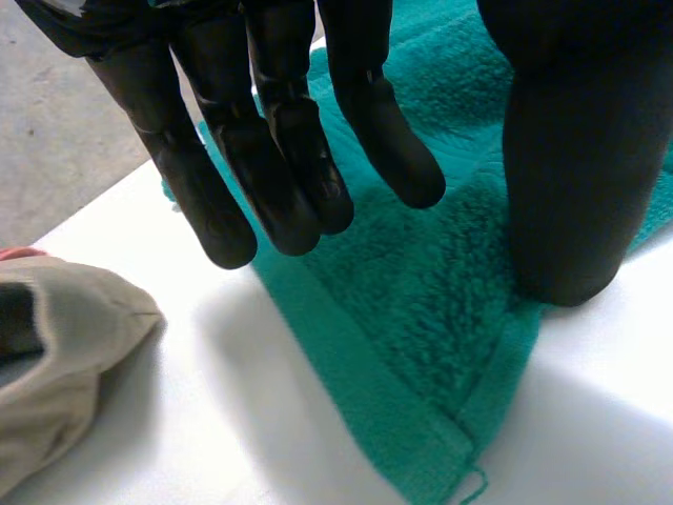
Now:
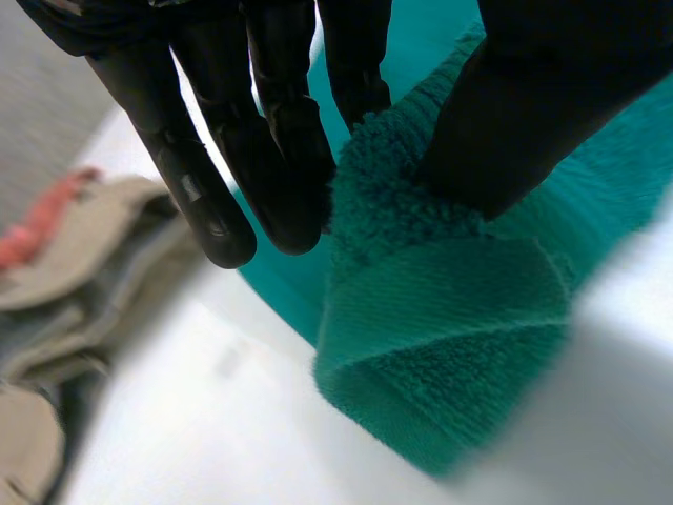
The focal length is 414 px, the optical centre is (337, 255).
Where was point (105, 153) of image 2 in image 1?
[74, 248]
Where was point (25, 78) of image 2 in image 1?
[16, 151]
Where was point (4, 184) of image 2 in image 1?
out of view
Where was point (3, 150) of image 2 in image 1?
out of view
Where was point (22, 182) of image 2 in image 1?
out of view
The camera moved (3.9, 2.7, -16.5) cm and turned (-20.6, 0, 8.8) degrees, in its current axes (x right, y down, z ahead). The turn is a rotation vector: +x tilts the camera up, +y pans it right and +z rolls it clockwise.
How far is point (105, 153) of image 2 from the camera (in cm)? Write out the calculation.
Match in image 1: (74, 248)
Lens distortion: small
With the camera's turn undone = (74, 248) rotated by (20.6, 0, -8.8) degrees = (50, 137)
Disparity in x = 50 - 105 = -55 px
Pixels from centre = 50 - 337 = -287 px
Depth = (focal length * move right - pixels from centre * move ahead) / disparity = (414 * 3.9 - (-287) * (-16.5)) / (-55) = (1614.6 - 4735.5) / (-55) = -3120.9 / (-55) = 56.7 cm
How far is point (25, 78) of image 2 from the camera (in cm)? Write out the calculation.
Match in image 1: (16, 151)
Lens distortion: small
With the camera's turn undone = (16, 151) rotated by (20.6, 0, -8.8) degrees = (-59, 33)
Disparity in x = -59 - 25 = -84 px
Pixels from centre = -59 - 337 = -396 px
Depth = (focal length * move right - pixels from centre * move ahead) / disparity = (414 * 3.9 - (-396) * (-16.5)) / (-84) = (1614.6 - 6534) / (-84) = -4919.4 / (-84) = 58.6 cm
